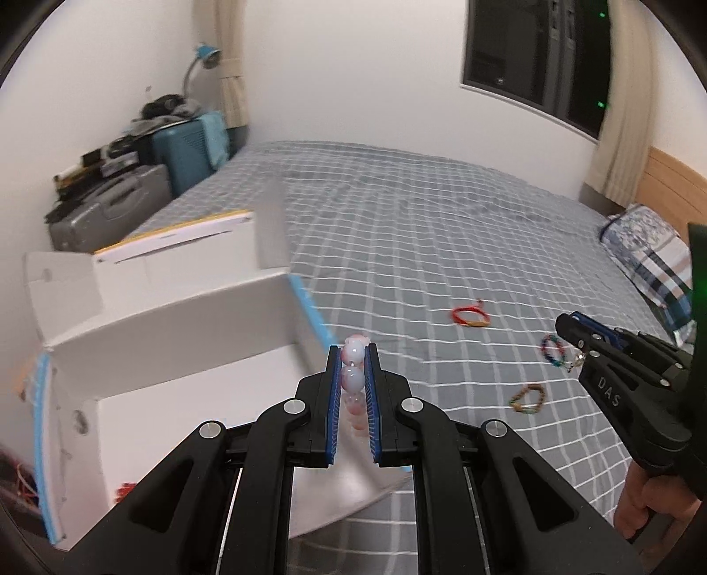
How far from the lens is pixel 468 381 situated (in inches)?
13.22

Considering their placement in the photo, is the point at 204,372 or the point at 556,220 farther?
the point at 556,220

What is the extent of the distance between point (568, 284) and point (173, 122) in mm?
1419

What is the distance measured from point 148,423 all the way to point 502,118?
1462 mm

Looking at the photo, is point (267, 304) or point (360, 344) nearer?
point (360, 344)

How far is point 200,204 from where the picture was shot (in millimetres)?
710

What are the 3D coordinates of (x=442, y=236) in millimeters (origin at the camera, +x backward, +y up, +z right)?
(-669, 141, 236)

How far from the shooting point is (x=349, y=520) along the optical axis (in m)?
0.20

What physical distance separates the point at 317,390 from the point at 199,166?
1.12 metres

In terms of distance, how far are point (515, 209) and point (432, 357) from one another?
0.81 metres

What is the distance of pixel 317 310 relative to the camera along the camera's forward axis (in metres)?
0.42

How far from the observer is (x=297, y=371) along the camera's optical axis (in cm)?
33.0

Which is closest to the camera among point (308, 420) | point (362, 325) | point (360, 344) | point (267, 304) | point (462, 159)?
point (308, 420)

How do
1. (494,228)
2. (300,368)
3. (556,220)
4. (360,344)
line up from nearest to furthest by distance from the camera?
(360,344) → (300,368) → (494,228) → (556,220)

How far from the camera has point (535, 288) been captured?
20.88 inches

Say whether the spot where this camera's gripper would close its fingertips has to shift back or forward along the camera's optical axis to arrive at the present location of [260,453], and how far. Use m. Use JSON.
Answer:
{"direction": "back", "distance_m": 0.077}

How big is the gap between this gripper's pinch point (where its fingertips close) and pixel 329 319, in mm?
275

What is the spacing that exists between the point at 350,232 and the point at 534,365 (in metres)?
0.49

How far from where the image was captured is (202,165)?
89.3 cm

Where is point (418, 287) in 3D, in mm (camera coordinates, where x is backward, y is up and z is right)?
(-487, 6, 122)

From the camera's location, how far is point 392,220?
2.329 feet

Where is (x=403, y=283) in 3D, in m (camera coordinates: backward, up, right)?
(-0.490, 0.013, 0.094)

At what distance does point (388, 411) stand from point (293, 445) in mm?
29

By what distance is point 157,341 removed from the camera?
246 mm

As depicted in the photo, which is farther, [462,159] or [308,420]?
[462,159]

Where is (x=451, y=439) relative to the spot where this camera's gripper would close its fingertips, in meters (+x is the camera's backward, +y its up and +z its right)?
(0.072, -0.003, 0.026)

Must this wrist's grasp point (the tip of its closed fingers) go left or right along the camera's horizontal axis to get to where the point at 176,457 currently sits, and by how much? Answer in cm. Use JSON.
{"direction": "left", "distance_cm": 4.3}
